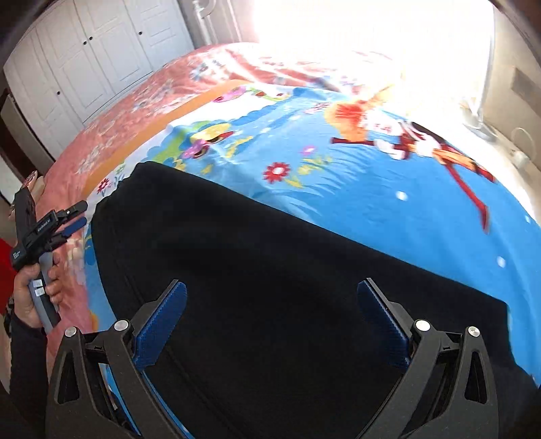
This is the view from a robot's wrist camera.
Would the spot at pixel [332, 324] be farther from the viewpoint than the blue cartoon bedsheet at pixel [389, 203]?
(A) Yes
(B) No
B
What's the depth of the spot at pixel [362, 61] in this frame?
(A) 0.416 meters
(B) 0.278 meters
A
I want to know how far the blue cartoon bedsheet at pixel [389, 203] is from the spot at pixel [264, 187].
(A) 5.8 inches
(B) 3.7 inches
A
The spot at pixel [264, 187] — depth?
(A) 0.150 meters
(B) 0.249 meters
B
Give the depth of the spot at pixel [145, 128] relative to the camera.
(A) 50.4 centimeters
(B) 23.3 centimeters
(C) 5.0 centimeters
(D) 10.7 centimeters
A
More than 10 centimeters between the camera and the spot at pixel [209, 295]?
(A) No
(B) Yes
B
